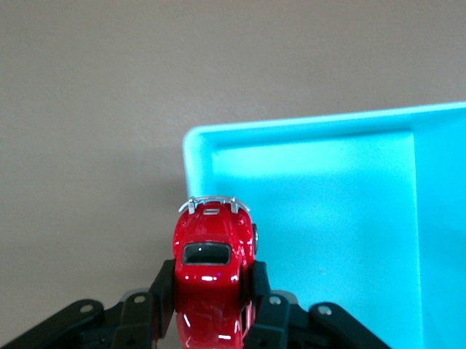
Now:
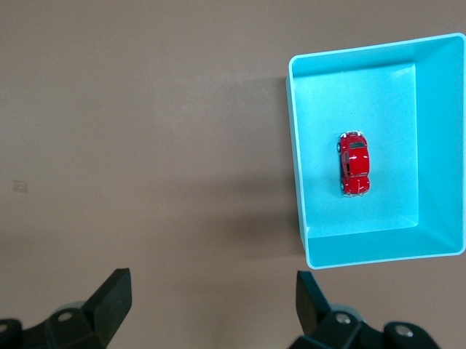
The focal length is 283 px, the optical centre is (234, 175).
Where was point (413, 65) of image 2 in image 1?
[412, 136]
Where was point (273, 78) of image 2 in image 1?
hidden
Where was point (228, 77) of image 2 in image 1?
[119, 144]
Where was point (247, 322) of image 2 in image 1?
out of view
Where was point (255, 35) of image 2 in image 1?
[162, 80]
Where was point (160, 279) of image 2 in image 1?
out of view
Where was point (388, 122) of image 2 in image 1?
[374, 222]
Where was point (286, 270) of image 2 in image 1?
out of view
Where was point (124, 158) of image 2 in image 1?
out of view
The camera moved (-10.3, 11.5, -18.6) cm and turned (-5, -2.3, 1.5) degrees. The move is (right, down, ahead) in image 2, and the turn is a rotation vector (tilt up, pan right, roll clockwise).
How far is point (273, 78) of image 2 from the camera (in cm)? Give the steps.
Match in image 1: hidden, so can't triangulate
Estimated depth: about 48.9 cm
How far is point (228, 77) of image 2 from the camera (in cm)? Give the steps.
Match in image 1: (119, 144)
Lens distortion: small
Corrected for the turn = (119, 144) rotated by (5, 2.3, -1.5) degrees = (130, 122)
Parallax in x = 130 - 228 = -98 px
Pixels from centre = 130 - 234 = -104 px
Depth = (focal length * move right - pixels from centre * move ahead) / parallax = (283 * (-10.3) - (-104) * (-18.6)) / (-98) = (-2914.9 - 1934.4) / (-98) = -4849.3 / (-98) = 49.5 cm
